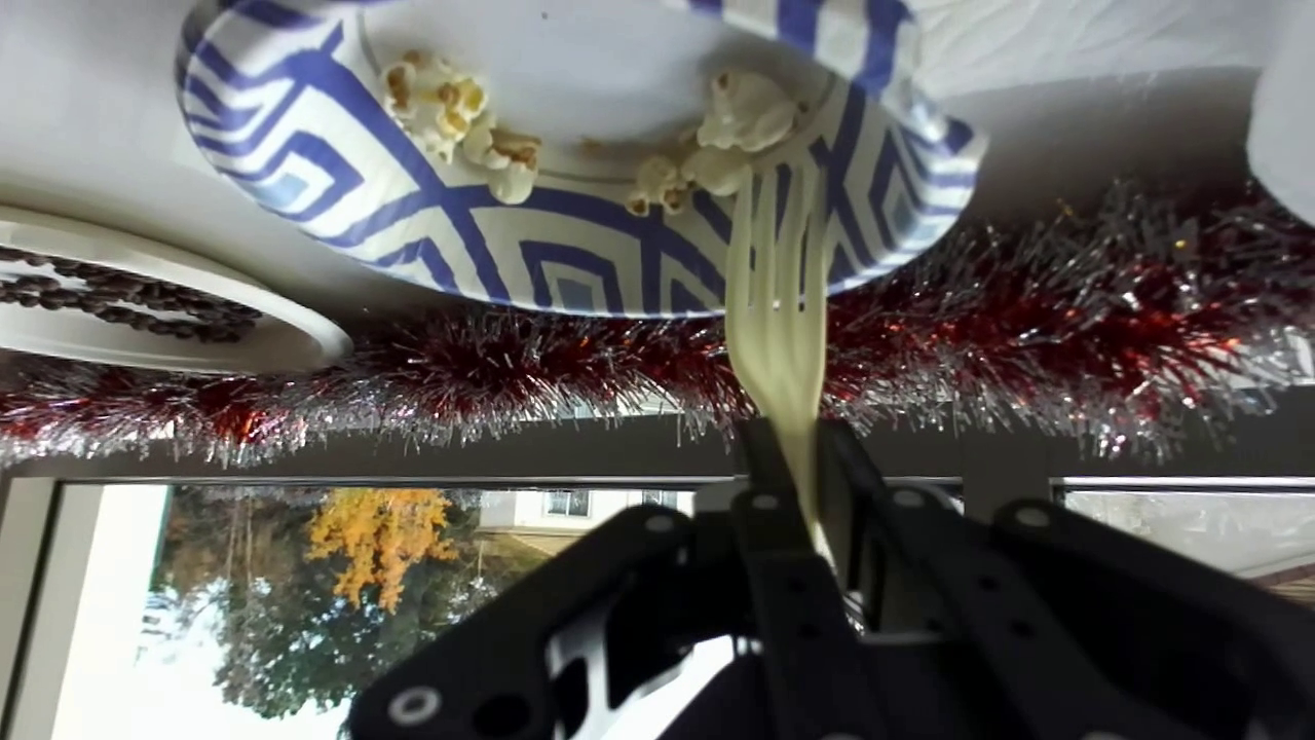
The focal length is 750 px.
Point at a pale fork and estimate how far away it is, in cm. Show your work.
Pixel: (778, 339)
Edge pixels: (731, 366), (824, 365)
Size in pixels = √((824 - 731)² + (366 - 365)²) = 93 px
Physical size ≈ 2.1 cm
Depth = focal length · physical size / size in pixels = 750 · 2.1 / 93 = 16.9 cm
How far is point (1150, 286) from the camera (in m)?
0.200
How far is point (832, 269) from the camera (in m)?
0.184
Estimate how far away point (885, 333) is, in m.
0.250
